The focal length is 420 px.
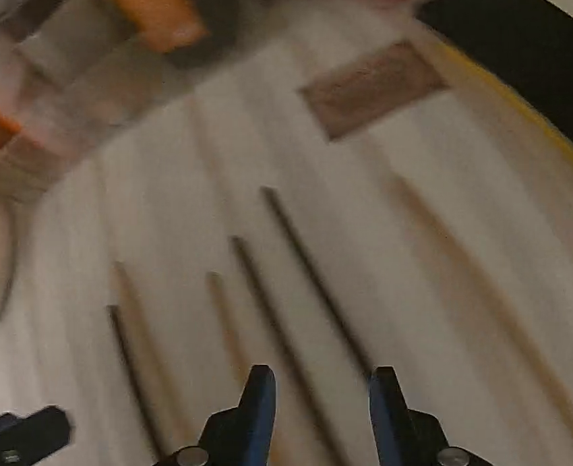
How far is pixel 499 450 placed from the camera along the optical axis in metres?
0.129

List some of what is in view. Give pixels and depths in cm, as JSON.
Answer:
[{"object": "black phone", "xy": [559, 78], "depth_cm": 15.6}, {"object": "dark chopsticks", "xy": [327, 297], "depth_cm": 17.1}]

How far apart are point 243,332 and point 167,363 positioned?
42 mm

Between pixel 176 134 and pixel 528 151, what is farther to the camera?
pixel 176 134

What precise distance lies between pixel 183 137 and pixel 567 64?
205mm

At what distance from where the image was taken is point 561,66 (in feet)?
0.516

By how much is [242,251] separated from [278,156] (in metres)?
0.050

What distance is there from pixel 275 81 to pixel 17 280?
0.691 feet

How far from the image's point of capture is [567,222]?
149 mm

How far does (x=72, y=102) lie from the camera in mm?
279

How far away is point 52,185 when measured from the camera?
0.854 feet

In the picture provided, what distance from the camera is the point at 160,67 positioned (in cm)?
26.4

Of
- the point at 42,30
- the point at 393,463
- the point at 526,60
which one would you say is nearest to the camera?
the point at 393,463

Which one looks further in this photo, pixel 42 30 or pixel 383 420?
pixel 42 30

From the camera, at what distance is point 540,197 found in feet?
0.512

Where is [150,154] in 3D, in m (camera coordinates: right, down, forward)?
(-0.079, -0.046, 0.233)

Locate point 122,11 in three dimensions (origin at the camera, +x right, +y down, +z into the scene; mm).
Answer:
(-115, -153, 244)

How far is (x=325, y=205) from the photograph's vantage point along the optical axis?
0.186 meters
